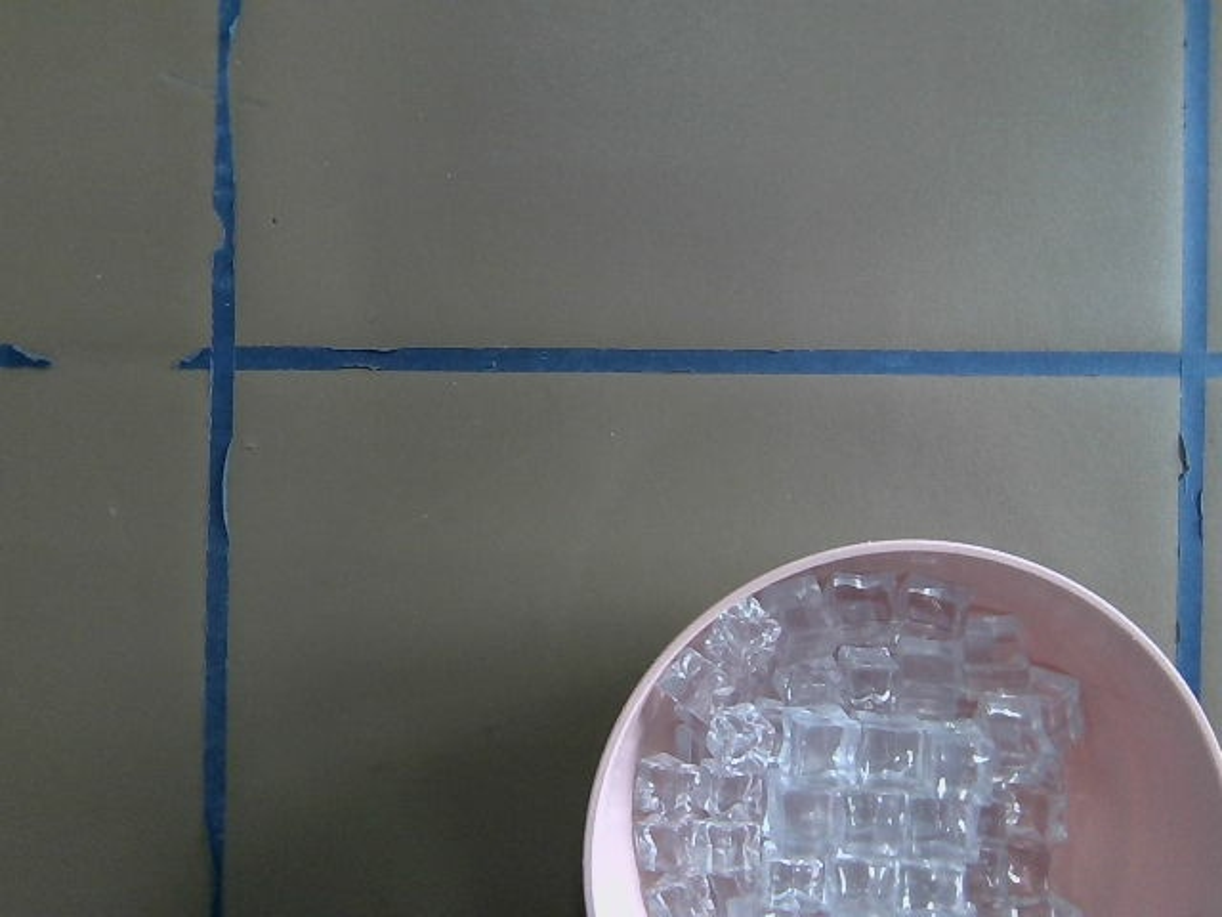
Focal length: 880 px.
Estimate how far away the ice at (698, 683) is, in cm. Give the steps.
Actual span ≈ 2.1 cm
Edge pixels: (677, 706), (717, 665)
Apparent span = √((717 - 677)² + (706 - 665)²) = 57 px
Depth = focal length · actual span / apparent span = 880 · 2.1 / 57 = 32.4 cm
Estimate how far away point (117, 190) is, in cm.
37.3
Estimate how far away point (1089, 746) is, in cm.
32.0
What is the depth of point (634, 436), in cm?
36.9
